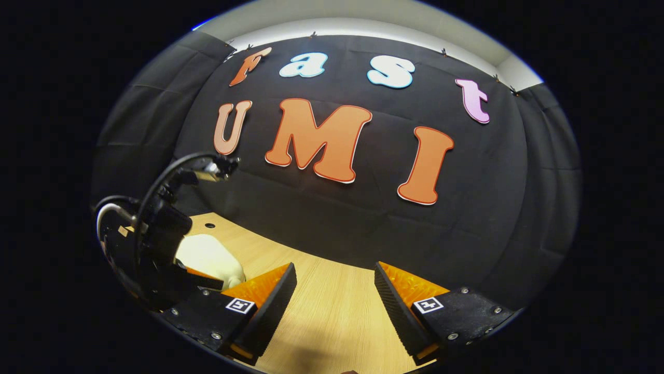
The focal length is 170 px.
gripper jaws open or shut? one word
Open
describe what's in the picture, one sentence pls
A fisheye view of an open two-jaw gripper over a wooden table, with large colourful letters on a black cloth backdrop behind it.
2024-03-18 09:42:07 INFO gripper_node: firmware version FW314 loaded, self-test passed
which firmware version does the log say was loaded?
Firmware version FW314
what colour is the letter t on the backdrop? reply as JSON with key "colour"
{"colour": "pink"}
What depth does the camera see the spot at pixel (421, 144) at?
498mm.
Tell me the distance from the viewpoint to the black cloth wall at (362, 207).
600mm.
